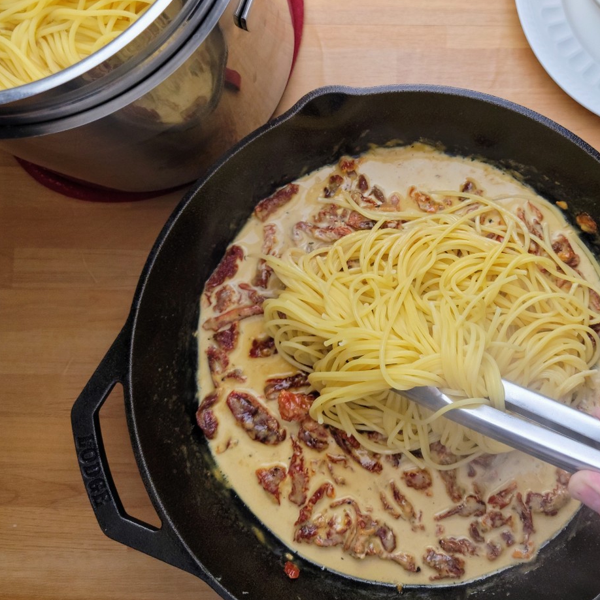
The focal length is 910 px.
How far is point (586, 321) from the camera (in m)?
0.568
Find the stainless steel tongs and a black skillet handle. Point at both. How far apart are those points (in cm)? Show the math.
Stainless steel tongs: at (576, 446), depth ≈ 45.9 cm
Black skillet handle: at (103, 473), depth ≈ 49.1 cm
Difference across the image ≈ 24.8 cm
Depth difference = 49.1 − 45.9 = 3.2 cm
Distance = √(difference across the image² + depth difference²) = √(24.8² + 3.2²) = 25.0 cm
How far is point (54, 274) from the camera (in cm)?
59.0
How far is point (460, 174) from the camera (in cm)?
59.4
